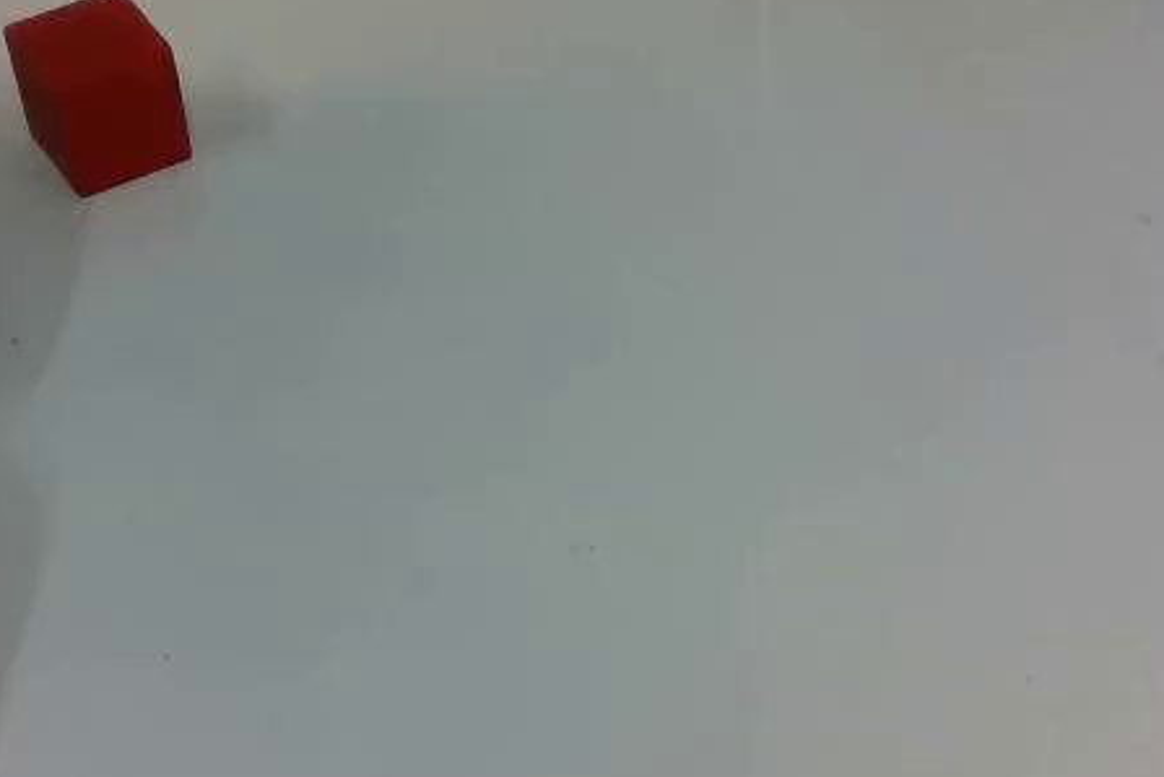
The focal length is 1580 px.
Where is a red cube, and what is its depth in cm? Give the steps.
Location: (97, 89)
Edge pixels: (71, 2), (131, 180)
Size in the image = sqrt((131 - 71)**2 + (180 - 2)**2) = 188 px
Actual size ~ 6.8 cm
Depth = focal length * actual size / size in the image = 1580 * 6.8 / 188 = 57.1 cm
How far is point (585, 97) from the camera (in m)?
0.647
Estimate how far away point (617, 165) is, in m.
0.619
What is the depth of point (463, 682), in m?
0.461
